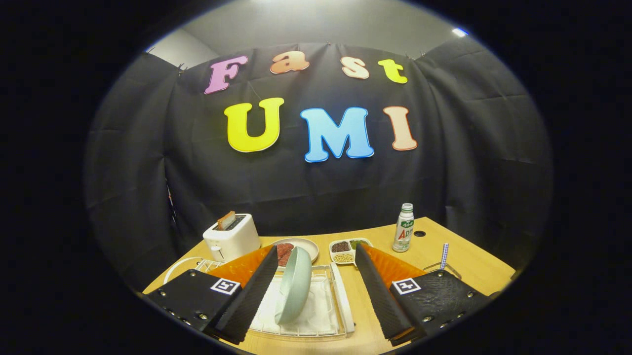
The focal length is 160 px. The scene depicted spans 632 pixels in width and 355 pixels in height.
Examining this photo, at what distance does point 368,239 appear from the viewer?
1.917ft

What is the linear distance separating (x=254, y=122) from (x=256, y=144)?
14.4cm

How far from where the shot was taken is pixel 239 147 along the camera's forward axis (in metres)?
0.731

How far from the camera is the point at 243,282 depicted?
70 mm

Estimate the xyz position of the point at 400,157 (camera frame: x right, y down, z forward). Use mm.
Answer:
(448, -169, 817)

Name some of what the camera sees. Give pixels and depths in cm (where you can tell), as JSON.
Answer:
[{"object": "toaster", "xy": [231, 237], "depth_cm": 38.9}, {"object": "white wire dish rack", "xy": [340, 300]}, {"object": "pale green plate", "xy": [295, 286]}, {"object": "bottle", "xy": [403, 227], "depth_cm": 44.1}, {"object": "desk", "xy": [468, 266]}]

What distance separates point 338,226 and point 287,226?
0.265 meters

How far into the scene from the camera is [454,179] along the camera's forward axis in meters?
0.725

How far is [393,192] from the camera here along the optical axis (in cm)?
82.4

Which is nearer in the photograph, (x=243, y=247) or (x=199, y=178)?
(x=243, y=247)

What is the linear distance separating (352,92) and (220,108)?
75.4 centimetres

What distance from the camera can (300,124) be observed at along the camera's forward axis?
2.486ft

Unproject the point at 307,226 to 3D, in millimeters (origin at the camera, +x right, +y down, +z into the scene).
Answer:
(-64, 247, 789)

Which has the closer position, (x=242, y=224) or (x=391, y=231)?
(x=242, y=224)

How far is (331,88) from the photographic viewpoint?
2.462ft

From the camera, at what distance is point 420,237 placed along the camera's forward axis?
51.8 cm

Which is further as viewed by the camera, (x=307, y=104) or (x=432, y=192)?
(x=432, y=192)

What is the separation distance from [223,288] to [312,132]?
79.4cm
